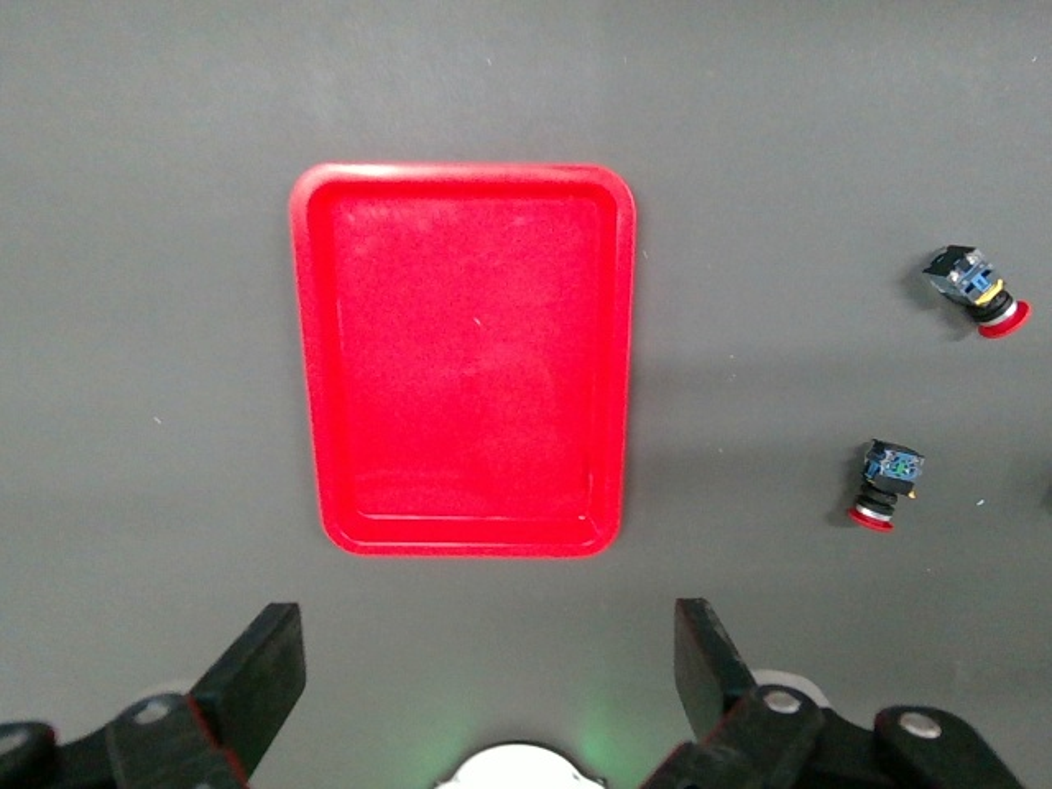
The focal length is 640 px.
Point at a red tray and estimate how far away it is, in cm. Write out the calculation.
Pixel: (466, 288)
Edge pixels: (462, 165), (462, 554)
Size in the image = 554 - 165 = 389 px
Actual size: about 33.5 cm
Depth = focal length * actual size / size in the image = 640 * 33.5 / 389 = 55.1 cm
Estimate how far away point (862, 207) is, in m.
0.510
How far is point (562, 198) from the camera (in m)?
0.506
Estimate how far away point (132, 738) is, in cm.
9.8
